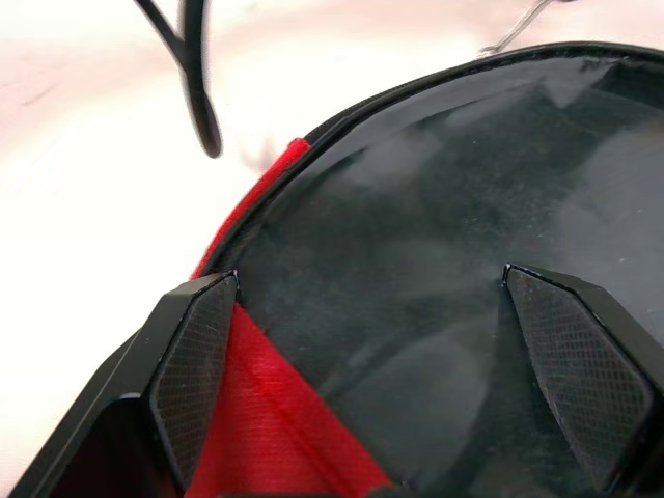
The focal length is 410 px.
The spot at pixel x=495, y=214 — depth?
=> About 11.5 centimetres
Estimate depth: the spot at pixel x=178, y=310.
=> About 7.4 centimetres
Q: distance between the spot at pixel x=406, y=403 and the spot at pixel x=178, y=310?
=> About 5.2 centimetres
Which of the two, the spot at pixel x=529, y=84 or the spot at pixel x=354, y=419, is further from the camera?
=> The spot at pixel x=529, y=84
depth of the spot at pixel x=282, y=292
=> About 10.3 centimetres
